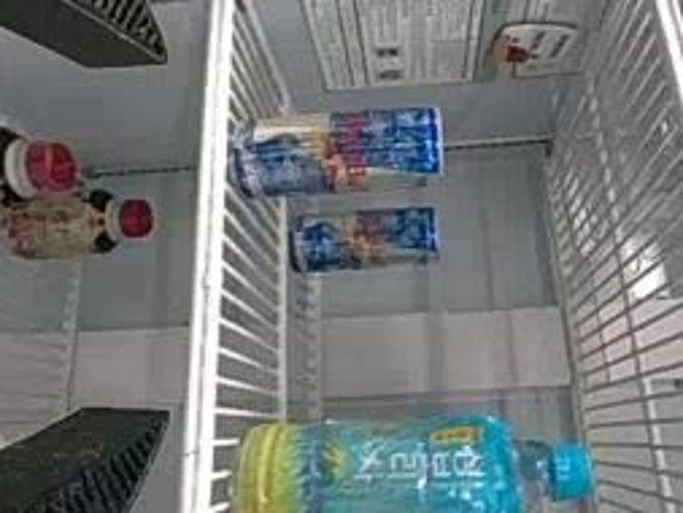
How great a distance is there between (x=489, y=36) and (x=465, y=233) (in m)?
0.254

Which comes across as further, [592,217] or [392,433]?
[592,217]

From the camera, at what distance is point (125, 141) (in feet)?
2.173

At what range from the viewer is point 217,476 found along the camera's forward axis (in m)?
0.330

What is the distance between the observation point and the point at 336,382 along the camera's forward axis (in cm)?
63.5

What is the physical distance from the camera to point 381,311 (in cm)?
66.9

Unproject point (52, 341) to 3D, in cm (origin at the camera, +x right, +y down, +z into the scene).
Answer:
(-32.1, 9.4, 68.0)

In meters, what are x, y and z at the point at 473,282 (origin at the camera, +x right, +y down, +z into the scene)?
(0.152, 0.029, 0.666)

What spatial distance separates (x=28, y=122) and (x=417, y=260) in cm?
42.5

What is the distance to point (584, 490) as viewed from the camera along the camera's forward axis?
0.333m

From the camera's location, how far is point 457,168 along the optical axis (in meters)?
0.703

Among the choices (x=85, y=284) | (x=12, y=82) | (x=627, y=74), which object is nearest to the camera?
(x=627, y=74)

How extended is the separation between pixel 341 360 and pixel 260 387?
215 millimetres

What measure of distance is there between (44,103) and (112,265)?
21.2cm

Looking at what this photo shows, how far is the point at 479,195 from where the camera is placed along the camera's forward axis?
691mm

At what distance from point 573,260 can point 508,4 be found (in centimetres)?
28.0

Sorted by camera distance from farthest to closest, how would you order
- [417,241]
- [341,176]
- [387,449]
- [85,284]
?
[85,284], [417,241], [341,176], [387,449]

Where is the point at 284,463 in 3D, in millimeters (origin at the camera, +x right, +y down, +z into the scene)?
(-32, 118, 343)

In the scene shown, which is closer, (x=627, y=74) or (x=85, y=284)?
(x=627, y=74)

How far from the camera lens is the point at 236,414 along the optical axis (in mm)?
371

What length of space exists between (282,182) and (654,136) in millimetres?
259

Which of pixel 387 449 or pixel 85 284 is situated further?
pixel 85 284

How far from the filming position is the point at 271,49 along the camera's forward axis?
1.592 feet
